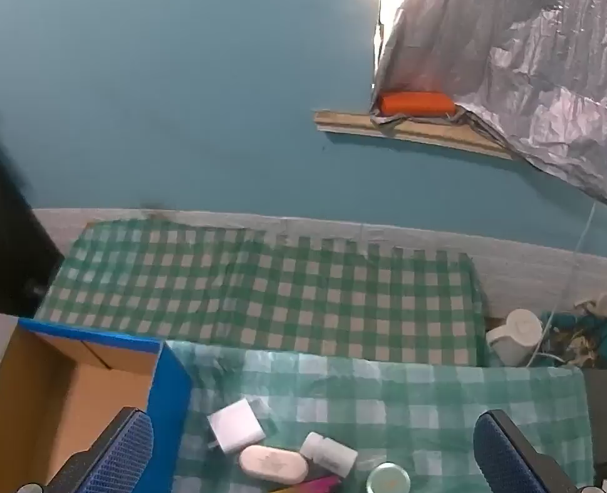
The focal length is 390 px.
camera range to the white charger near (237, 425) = 385 mm
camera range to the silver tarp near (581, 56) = 547 mm
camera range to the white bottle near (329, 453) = 360 mm
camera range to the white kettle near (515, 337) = 941 mm
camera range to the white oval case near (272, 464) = 356 mm
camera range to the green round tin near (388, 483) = 309 mm
